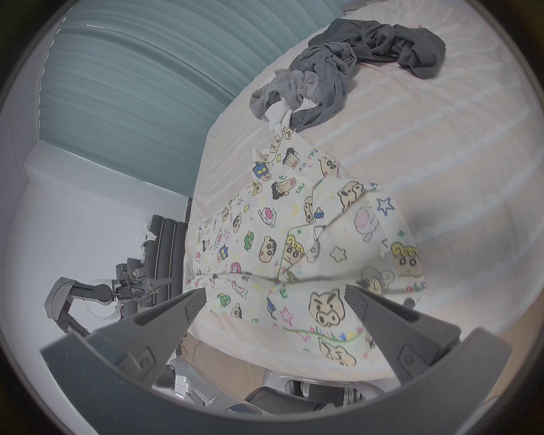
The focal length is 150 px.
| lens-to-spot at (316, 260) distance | 8.4 in |
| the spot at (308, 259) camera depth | 8.8 in |
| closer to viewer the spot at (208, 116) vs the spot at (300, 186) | The spot at (300, 186) |
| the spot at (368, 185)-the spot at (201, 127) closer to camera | The spot at (368, 185) |
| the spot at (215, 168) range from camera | 26.0 in |
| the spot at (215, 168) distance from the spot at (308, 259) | 24.6 in |
